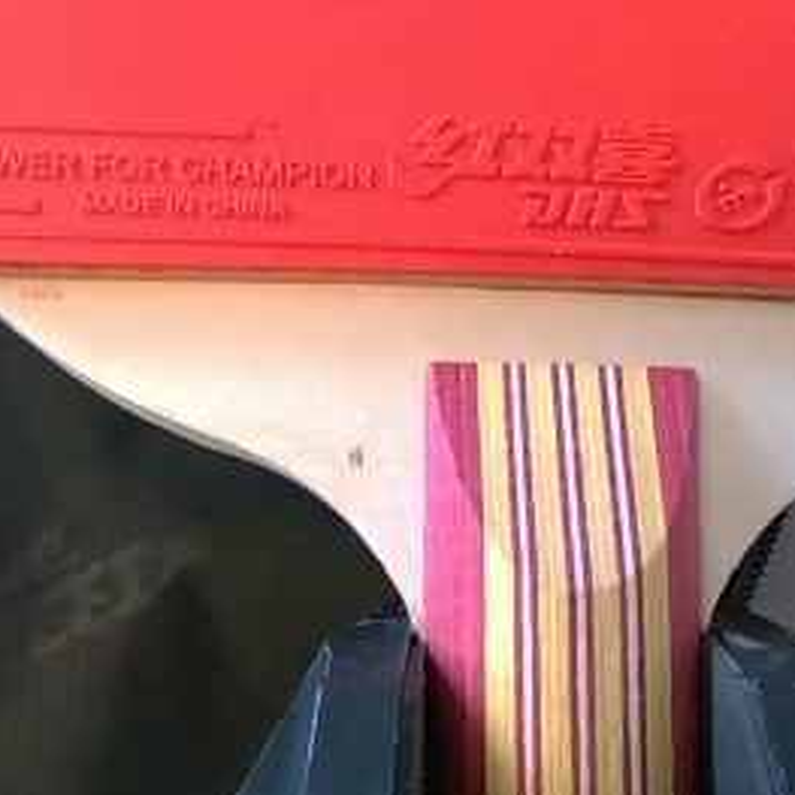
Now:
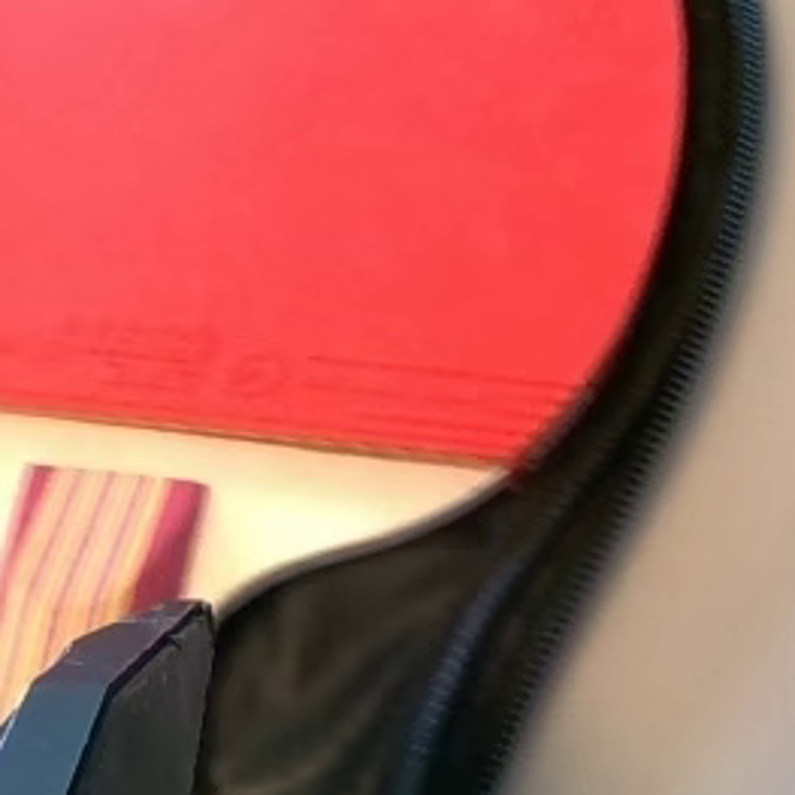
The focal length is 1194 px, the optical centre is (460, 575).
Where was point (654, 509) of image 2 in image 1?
hidden
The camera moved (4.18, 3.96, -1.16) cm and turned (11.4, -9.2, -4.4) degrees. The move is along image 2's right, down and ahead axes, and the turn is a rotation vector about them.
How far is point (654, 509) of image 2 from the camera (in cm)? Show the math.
In image 1: hidden, so can't triangulate
Depth by eye ≈ 18.0 cm
